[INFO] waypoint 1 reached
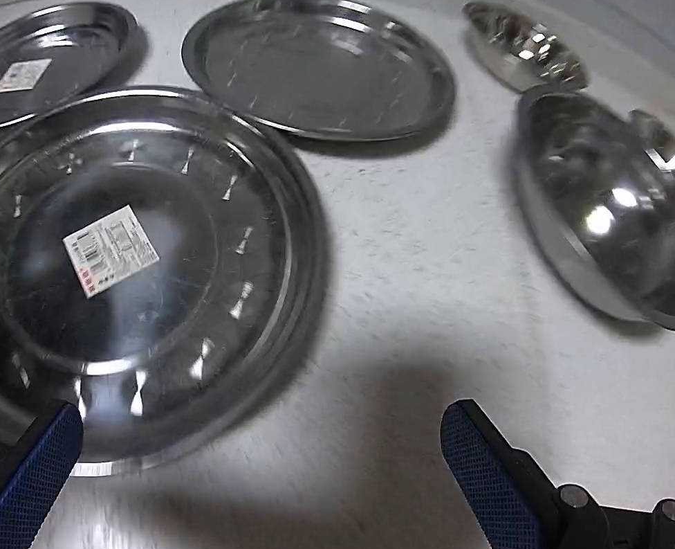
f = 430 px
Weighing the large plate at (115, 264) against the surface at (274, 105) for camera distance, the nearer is the large plate at (115, 264).
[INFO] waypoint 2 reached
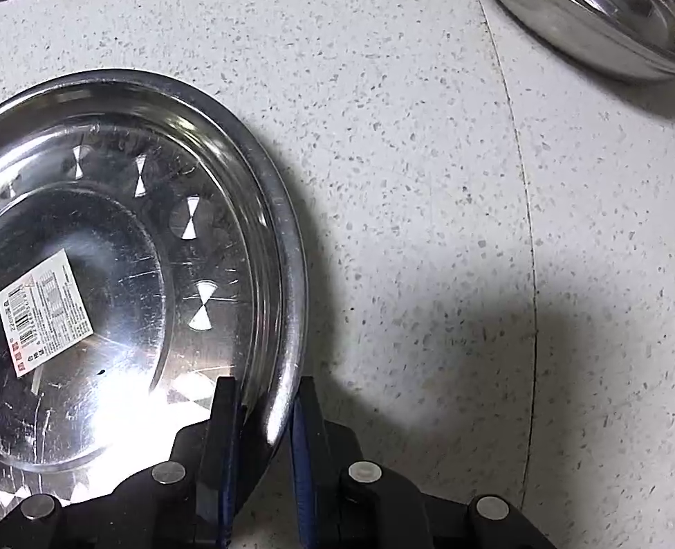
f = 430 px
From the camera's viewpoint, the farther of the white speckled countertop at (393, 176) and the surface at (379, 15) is the surface at (379, 15).
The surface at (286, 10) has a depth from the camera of 7.3 in.
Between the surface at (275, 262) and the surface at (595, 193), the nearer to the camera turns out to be the surface at (275, 262).
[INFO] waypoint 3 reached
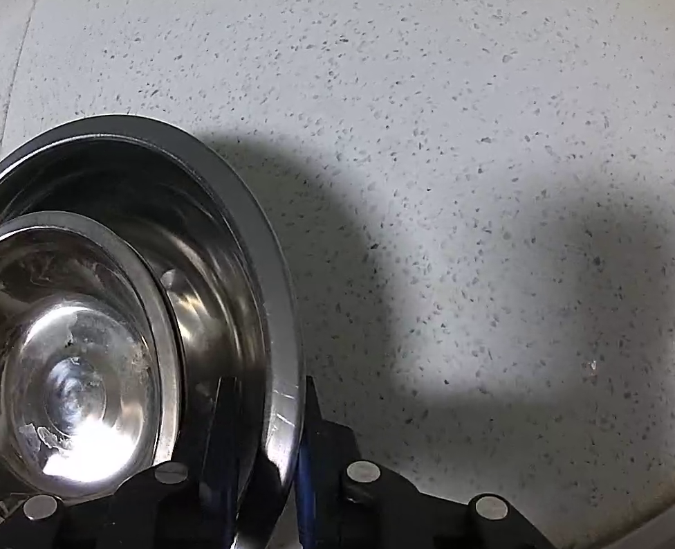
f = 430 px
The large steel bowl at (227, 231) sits 4.4 in from the camera.
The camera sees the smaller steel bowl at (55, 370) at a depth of 5.4 in.
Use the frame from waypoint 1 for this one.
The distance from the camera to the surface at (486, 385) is 7.6 in.
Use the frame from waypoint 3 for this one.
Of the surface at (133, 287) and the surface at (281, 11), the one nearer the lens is the surface at (133, 287).
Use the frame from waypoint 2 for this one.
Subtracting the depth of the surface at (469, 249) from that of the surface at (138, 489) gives -3.2 in.
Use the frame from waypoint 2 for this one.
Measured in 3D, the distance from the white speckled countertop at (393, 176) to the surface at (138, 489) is 5.1 in.
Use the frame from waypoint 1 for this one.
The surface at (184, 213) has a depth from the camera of 8.0 in.
